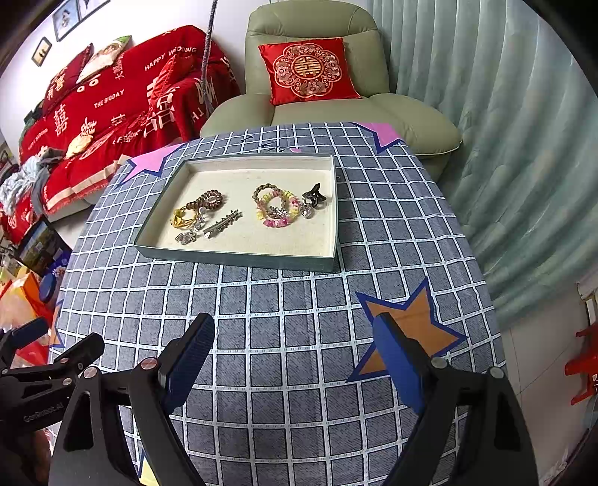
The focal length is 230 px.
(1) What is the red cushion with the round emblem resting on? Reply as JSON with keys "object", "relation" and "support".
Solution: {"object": "red cushion", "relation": "on", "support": "green armchair"}
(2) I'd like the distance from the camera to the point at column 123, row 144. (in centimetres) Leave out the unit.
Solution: 80.3
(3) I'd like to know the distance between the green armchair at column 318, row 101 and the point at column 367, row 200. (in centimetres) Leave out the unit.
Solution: 75.3
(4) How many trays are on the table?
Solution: Just one
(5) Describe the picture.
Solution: Robot grippers reach toward a table with a checked, star-patterned cloth and a shallow tray of jewelry, with an armchair, a red-covered sofa and a pale curtain behind.
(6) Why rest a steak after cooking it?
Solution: To help it keep its juices
